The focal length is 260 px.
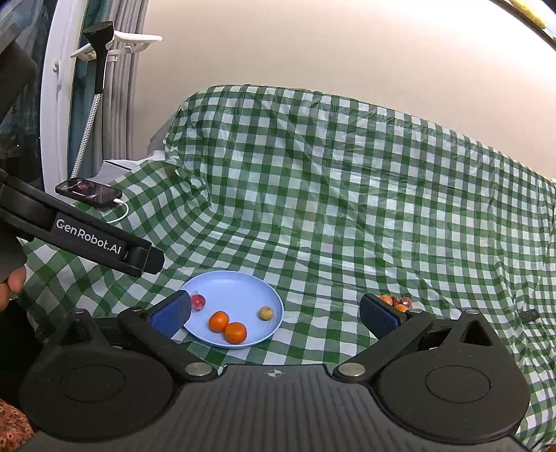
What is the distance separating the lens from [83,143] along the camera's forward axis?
2.193 ft

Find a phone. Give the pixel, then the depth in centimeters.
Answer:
[89,193], 43.2 centimeters

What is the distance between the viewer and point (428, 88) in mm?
719

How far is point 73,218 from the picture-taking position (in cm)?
10.1

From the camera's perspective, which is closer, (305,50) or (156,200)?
(156,200)

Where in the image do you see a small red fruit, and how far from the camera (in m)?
(198,301), 0.454 m

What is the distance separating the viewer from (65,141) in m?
0.781

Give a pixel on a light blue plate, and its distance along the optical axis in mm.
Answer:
[240, 285], 538 mm

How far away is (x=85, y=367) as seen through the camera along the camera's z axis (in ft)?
0.151

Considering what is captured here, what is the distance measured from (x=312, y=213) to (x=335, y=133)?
0.837ft

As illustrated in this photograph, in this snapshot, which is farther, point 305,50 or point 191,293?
point 305,50

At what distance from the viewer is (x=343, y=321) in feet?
1.608

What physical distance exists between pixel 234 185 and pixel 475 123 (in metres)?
0.938

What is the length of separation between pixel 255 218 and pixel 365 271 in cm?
35.2

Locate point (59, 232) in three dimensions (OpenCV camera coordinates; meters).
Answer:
(-0.105, 0.000, 0.094)

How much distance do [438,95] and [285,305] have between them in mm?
890

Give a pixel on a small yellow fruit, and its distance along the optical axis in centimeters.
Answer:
[265,313], 46.4 centimeters

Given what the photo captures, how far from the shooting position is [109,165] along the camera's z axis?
0.567m

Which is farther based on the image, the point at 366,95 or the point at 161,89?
the point at 161,89

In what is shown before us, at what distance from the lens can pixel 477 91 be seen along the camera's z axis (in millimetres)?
664

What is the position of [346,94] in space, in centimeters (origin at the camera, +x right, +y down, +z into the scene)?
(24.7, -48.6, 80.5)

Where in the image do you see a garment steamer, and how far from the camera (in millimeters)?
(99, 63), 578 millimeters
